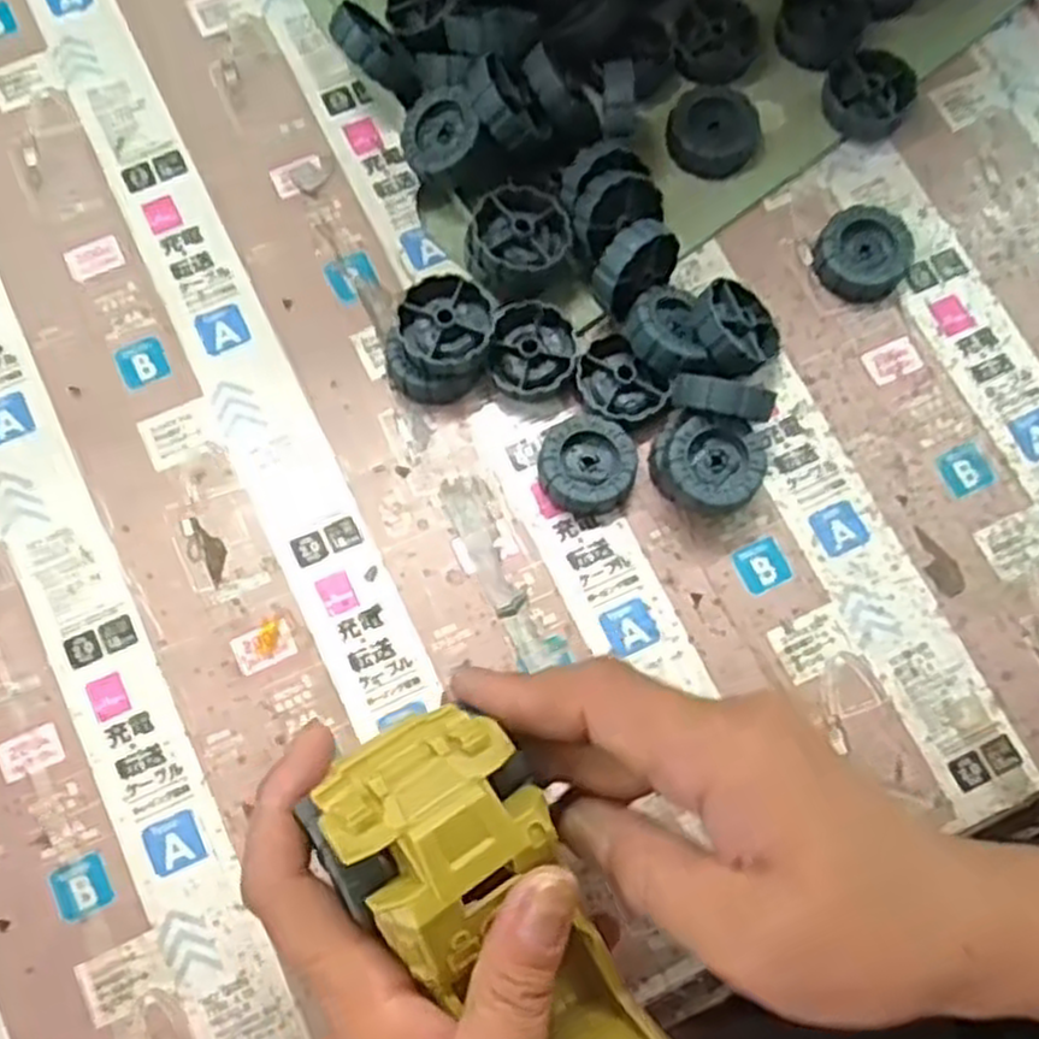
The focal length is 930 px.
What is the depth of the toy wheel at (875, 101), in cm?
41.4
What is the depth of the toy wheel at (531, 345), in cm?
38.2
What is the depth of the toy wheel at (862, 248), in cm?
39.4
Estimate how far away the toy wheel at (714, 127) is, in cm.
40.8
